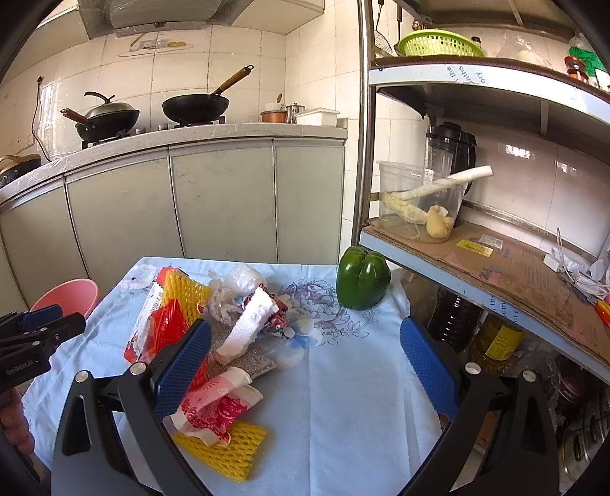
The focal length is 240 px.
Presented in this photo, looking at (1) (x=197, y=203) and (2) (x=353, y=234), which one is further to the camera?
(1) (x=197, y=203)

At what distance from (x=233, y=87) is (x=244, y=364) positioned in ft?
4.683

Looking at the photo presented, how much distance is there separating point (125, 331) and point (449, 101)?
909 millimetres

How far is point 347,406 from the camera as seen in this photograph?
0.196 meters

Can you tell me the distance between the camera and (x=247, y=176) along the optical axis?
2.678 ft

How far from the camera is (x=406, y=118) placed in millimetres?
731

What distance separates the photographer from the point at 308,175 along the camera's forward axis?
0.973 meters

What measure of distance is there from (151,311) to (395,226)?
0.514 metres

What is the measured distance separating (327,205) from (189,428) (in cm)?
105.0

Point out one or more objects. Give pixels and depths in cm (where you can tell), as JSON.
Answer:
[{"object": "green bell pepper", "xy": [362, 279], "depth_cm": 30.6}, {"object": "metal shelf rack", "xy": [437, 268], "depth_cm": 39.9}, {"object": "pink patterned wrapper", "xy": [213, 405]}, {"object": "green basket", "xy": [438, 42]}, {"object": "white foam strip", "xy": [248, 328], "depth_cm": 24.7}]

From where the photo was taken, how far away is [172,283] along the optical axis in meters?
0.239

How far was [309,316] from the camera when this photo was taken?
32.3cm

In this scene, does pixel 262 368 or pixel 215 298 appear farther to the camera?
pixel 215 298

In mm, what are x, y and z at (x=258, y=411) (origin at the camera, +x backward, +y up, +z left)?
(-189, -158, 47)

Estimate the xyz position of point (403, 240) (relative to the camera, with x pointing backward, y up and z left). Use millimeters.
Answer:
(-472, 23, -208)

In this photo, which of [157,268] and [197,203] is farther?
[197,203]

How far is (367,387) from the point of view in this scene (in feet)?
0.705

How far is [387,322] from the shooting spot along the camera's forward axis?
301 millimetres
